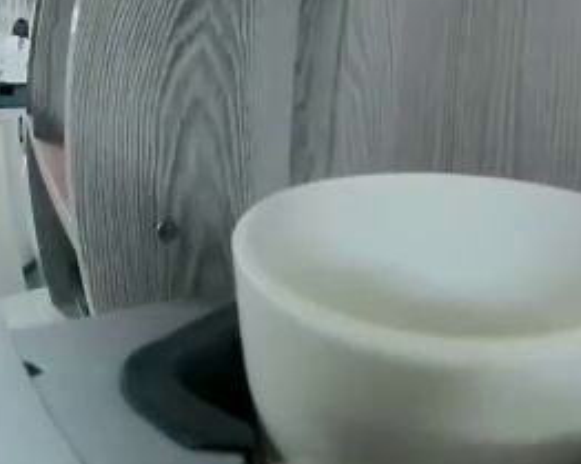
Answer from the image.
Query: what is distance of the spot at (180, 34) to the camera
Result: 12.6 centimeters
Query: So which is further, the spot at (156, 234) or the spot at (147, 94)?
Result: The spot at (156, 234)
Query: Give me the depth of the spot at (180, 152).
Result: 14.4 centimeters
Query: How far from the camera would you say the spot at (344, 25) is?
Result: 17.1 centimeters
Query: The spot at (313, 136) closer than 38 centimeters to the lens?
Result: Yes
